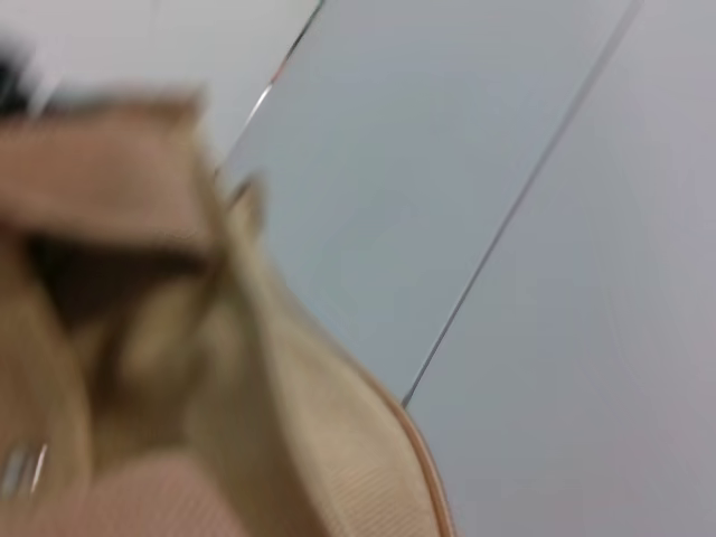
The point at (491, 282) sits 54.9 cm from the camera.
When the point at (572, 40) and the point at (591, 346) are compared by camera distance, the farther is the point at (572, 40).
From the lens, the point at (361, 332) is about 59.9 cm away.
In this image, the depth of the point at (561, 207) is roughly 54.2 cm.
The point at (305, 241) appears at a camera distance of 69.0 cm.
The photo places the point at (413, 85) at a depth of 69.0 cm.
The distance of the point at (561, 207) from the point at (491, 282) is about 8.1 cm.
